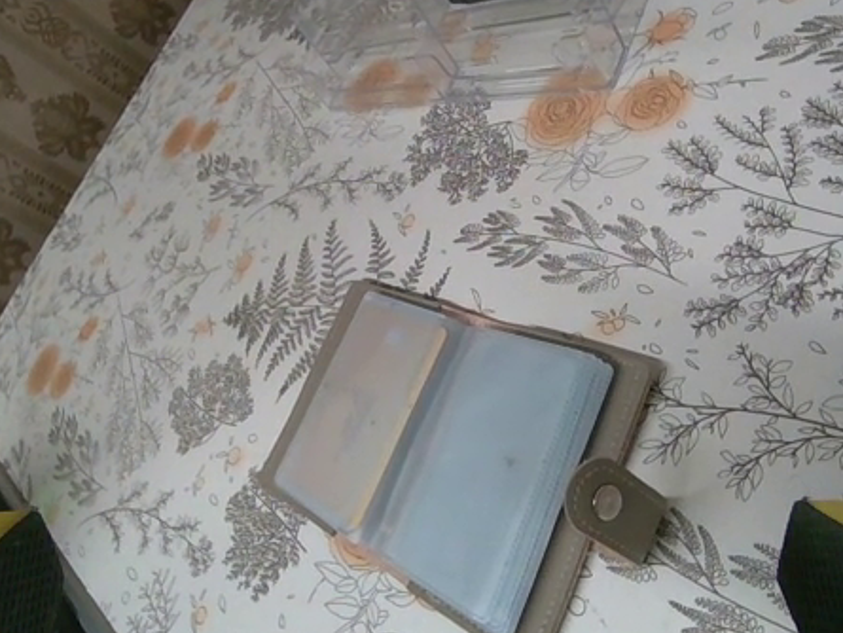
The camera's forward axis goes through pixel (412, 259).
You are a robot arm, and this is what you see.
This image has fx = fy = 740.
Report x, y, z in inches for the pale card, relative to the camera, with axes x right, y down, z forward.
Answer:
(-0.8, 2.5, 12.1)
